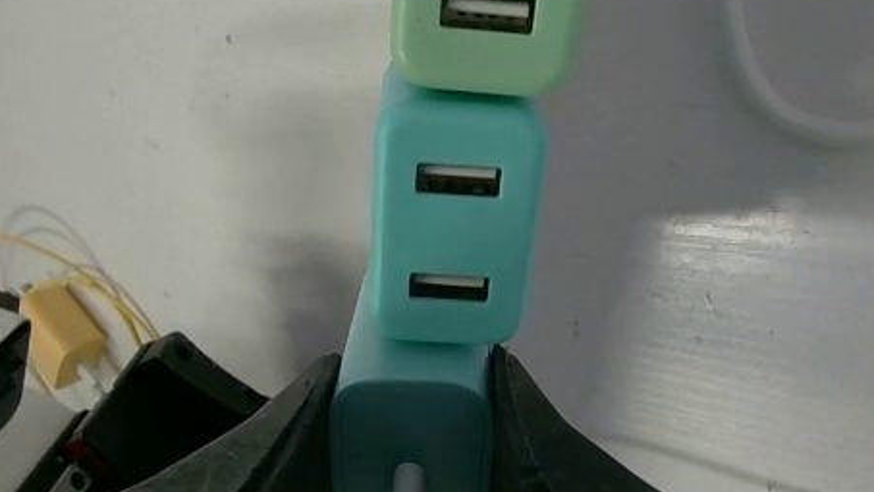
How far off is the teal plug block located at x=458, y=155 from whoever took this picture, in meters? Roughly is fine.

0.10 m

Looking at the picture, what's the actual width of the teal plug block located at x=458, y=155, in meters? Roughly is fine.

0.02 m

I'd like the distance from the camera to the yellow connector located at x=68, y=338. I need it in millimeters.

412 mm

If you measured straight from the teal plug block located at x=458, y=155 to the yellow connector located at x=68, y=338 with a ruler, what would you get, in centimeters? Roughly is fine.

37 cm

